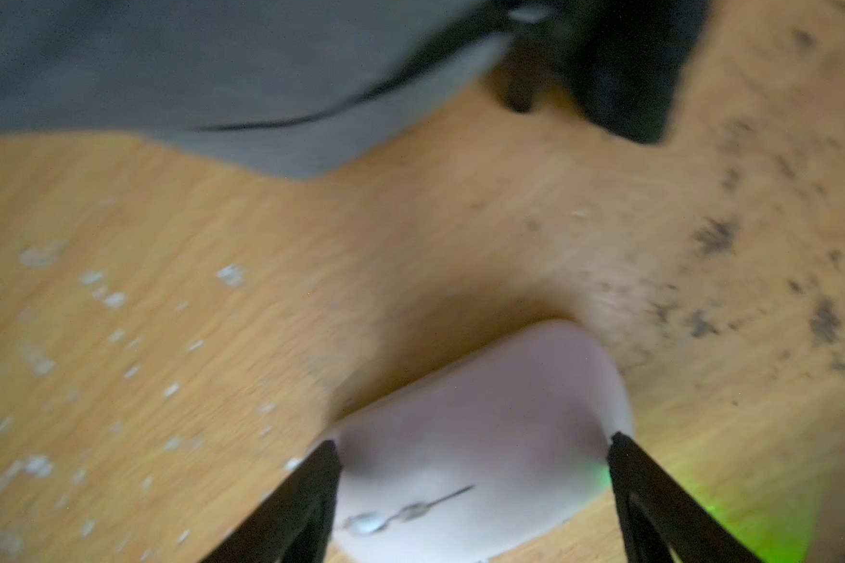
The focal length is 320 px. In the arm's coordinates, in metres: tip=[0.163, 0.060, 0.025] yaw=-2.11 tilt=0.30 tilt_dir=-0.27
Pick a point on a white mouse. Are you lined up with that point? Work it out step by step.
White mouse: pixel (479, 411)
Going straight down, the gripper lands at: (462, 457)
Error right in the image ≈ 0.004 m
Error up in the image ≈ 0.012 m
Image right, in the arm's axes = (cos(yaw), sin(yaw)) = (cos(-2.11), sin(-2.11)) = (-0.513, -0.858)
Image up, in the arm's axes = (-sin(yaw), cos(yaw)) = (0.858, -0.513)
Move = error right × image right + error up × image up = 0.004 × (-0.513, -0.858) + 0.012 × (0.858, -0.513) = (0.008, -0.010) m
New position = tip + move = (0.163, 0.060) + (0.008, -0.010) = (0.171, 0.050) m
Length of the move = √(0.008² + (-0.010)²) = 0.013 m
Lined up (within 0.02 m)? 0.013 < 0.02, so yes
